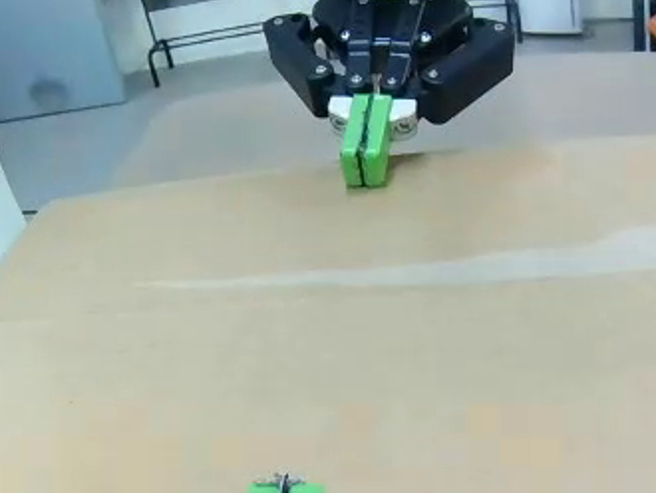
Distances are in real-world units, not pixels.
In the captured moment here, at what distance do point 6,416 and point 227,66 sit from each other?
13.118 ft

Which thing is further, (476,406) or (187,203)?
(187,203)

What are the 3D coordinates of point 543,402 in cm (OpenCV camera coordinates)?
(5.8, 4.0, 18.3)

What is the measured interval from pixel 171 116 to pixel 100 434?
2.003 ft

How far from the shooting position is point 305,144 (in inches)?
24.69

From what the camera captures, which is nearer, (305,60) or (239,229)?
(239,229)

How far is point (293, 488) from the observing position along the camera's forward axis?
0.132 m

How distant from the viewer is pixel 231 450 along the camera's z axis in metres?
0.179

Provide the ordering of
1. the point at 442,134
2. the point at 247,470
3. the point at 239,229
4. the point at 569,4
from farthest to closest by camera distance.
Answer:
the point at 569,4
the point at 442,134
the point at 239,229
the point at 247,470

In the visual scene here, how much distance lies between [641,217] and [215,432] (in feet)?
0.570

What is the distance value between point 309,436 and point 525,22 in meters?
3.852

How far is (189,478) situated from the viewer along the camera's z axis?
0.172 meters

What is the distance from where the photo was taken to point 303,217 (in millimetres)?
291

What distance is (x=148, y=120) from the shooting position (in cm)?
347.2

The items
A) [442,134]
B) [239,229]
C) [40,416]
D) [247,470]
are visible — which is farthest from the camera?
[442,134]

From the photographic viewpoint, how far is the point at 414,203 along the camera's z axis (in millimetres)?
286

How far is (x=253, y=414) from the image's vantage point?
0.630 feet

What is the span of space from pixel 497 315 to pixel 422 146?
15.20 inches

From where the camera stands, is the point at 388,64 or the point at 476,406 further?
the point at 388,64

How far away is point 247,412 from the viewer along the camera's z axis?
19.4 centimetres

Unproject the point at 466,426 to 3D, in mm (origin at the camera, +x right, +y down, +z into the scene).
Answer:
(36, 46, 180)

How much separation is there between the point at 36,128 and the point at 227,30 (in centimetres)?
123.9

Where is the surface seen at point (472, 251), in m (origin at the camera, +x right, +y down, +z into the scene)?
(0.051, 0.001, 0.250)
